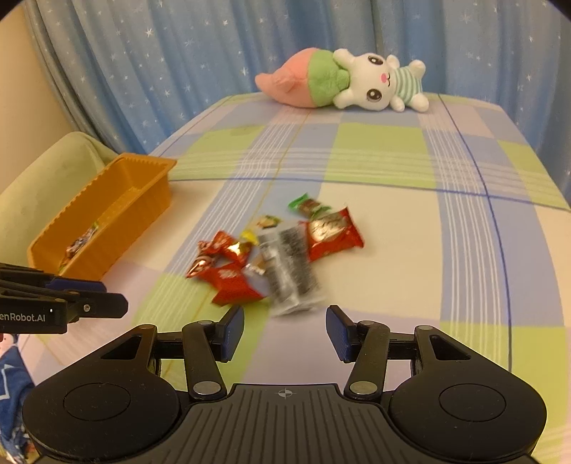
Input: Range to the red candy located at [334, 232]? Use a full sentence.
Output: The depth at the red candy located at [334, 232] is 24.3 centimetres.
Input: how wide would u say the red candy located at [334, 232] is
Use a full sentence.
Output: Width-wise, the red candy located at [334, 232] comes in at 4.7 centimetres.
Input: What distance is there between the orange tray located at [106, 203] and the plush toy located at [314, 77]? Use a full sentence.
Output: From the orange tray located at [106, 203] to the plush toy located at [314, 77] it is 45.9 centimetres.
